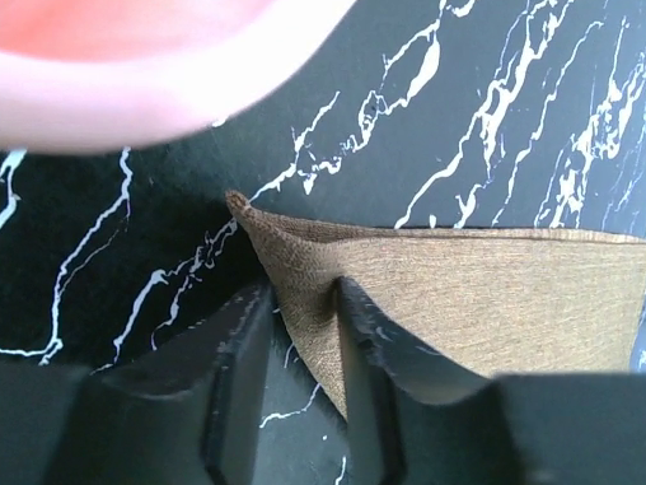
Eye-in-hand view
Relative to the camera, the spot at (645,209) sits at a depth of 42.8 centimetres.
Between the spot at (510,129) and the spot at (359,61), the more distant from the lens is the spot at (510,129).
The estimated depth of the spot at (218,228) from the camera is 13.8 centimetres.
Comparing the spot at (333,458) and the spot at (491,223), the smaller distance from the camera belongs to the spot at (333,458).
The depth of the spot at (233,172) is 13.8 centimetres.
